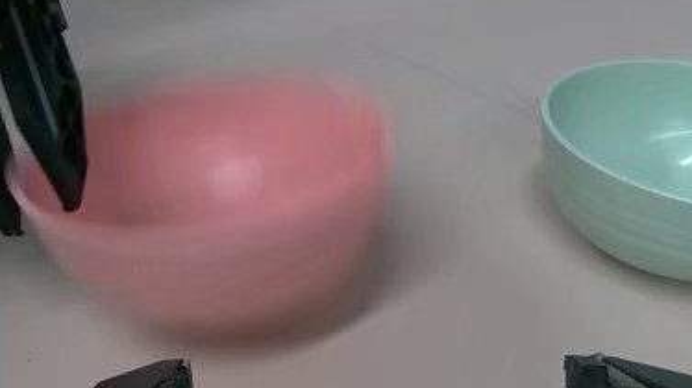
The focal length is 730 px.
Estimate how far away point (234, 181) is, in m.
0.30
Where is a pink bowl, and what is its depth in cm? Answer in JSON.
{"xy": [206, 174], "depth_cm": 30.0}
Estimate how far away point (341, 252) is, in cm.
24.0
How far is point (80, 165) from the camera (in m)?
0.25
